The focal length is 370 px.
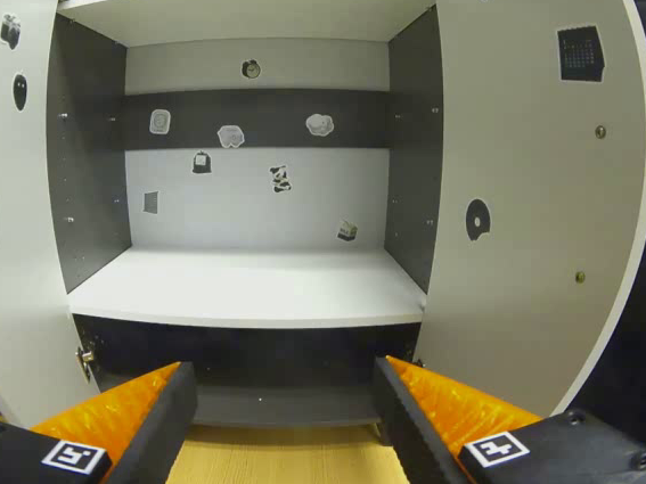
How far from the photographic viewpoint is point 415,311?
45.8cm

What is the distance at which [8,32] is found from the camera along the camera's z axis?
0.674 ft

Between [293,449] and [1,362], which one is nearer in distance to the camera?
[1,362]

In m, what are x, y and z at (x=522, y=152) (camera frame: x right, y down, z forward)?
(0.160, -0.074, 0.249)

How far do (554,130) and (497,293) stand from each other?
16.1cm

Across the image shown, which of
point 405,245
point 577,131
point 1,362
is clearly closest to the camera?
point 577,131

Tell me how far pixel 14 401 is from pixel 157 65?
0.66 metres

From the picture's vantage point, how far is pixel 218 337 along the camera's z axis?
25.13 inches

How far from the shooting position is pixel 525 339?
0.810 feet

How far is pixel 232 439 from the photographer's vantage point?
52.3 cm

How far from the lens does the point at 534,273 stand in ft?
0.80

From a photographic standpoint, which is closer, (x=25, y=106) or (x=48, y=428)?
(x=48, y=428)

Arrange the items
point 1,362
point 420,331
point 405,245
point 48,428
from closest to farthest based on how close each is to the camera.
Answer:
point 48,428 → point 1,362 → point 420,331 → point 405,245

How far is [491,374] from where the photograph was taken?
0.29m

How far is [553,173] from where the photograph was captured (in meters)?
0.21

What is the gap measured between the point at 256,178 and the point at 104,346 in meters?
0.43

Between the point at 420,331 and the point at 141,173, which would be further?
the point at 141,173

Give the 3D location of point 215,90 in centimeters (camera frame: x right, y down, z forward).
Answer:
(-18.9, -30.8, 58.1)

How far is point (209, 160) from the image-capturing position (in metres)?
0.62

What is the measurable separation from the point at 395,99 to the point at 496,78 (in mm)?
355

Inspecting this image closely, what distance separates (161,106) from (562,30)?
631mm

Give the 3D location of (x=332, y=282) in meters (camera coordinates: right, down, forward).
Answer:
(0.015, 0.071, 0.551)

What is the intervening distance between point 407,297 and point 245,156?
0.39 meters
